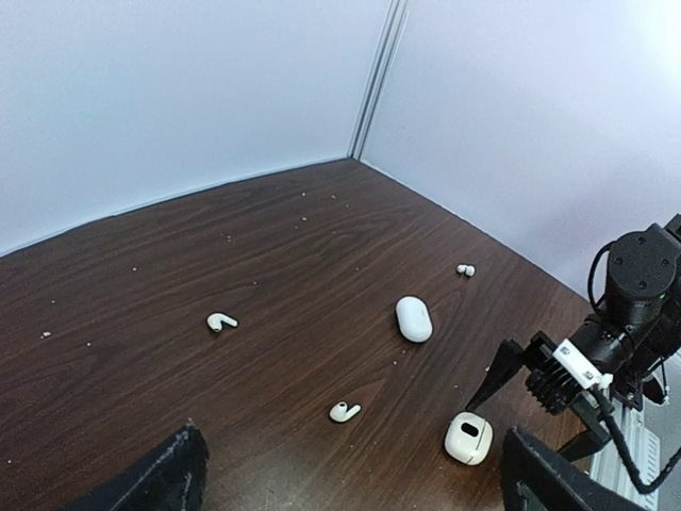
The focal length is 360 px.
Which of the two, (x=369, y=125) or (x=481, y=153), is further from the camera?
(x=369, y=125)

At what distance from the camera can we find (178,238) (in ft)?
1.488

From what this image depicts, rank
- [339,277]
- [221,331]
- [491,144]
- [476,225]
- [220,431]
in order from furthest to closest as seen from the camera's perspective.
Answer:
[476,225], [491,144], [339,277], [221,331], [220,431]

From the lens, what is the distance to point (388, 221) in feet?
2.109

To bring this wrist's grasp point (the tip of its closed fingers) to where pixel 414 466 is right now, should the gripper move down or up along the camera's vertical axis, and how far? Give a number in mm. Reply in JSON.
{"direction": "down", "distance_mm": 129}

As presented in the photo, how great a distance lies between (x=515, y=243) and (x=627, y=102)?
39.5 centimetres

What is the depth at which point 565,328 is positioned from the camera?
0.524 metres

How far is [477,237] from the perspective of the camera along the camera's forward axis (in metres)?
0.693

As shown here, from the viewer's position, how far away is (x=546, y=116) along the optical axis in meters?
0.610

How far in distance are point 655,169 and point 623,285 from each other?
0.526 meters

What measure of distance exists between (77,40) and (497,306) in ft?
2.294

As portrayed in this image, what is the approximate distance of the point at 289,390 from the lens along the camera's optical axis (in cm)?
32.4

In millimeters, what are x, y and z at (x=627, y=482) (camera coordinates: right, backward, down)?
(341, -293, 266)

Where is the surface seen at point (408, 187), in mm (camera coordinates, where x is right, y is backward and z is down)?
(134, -803, -180)

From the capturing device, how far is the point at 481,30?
62.0cm

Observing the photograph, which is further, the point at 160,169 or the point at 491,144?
the point at 491,144

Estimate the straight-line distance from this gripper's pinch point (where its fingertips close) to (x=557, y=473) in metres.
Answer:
0.055

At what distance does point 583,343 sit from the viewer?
26.3 cm

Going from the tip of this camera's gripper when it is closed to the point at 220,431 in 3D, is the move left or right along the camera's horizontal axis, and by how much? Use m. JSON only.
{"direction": "left", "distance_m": 0.111}

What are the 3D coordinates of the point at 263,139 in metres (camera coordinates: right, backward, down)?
(-0.167, -0.650, -0.244)

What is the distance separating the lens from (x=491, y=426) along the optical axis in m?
0.341

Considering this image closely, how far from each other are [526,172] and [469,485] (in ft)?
2.045

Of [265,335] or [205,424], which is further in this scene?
[265,335]

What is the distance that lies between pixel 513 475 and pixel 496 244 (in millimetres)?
673

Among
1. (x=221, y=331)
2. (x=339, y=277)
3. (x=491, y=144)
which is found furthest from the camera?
(x=491, y=144)

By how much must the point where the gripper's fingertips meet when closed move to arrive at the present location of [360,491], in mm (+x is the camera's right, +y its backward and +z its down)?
(7, -166, 135)

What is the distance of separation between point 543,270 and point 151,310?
69.1 centimetres
